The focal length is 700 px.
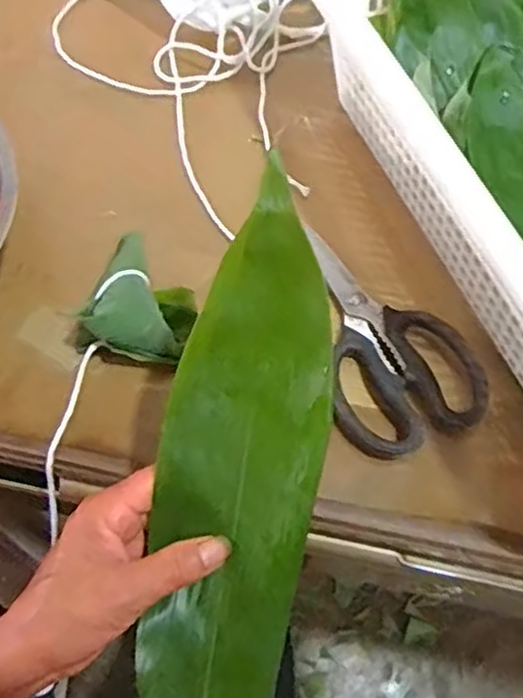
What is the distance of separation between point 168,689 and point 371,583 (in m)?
0.836

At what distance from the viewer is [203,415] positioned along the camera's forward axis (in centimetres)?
34.8

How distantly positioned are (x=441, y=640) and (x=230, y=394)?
3.016 feet

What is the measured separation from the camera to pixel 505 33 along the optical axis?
51.6cm

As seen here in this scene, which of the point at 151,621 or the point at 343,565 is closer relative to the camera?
the point at 151,621

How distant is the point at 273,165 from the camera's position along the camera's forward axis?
304mm

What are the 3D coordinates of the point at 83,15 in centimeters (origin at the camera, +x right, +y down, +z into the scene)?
(-14.2, -26.7, 56.6)

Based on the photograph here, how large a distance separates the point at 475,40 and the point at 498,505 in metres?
0.325

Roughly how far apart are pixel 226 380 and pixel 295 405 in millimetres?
36

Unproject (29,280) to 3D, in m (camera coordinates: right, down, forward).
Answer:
(-0.155, -0.046, 0.463)

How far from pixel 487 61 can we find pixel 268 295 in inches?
11.39

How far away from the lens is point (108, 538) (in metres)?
0.341

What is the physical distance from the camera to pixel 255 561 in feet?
1.144

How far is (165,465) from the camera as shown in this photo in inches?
13.77

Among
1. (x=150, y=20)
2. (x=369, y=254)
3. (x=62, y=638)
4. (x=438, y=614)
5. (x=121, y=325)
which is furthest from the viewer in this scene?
(x=438, y=614)

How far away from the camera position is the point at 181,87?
0.537m

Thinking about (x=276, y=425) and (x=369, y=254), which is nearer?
(x=276, y=425)

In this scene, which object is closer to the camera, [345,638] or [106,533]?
[106,533]

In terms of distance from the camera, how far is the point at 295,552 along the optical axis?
0.345m

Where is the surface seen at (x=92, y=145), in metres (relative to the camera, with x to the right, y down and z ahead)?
(-0.122, -0.147, 0.508)

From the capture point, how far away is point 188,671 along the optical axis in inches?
13.53

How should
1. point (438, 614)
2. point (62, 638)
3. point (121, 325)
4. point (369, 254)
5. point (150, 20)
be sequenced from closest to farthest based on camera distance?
1. point (62, 638)
2. point (121, 325)
3. point (369, 254)
4. point (150, 20)
5. point (438, 614)

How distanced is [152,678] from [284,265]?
0.702 ft
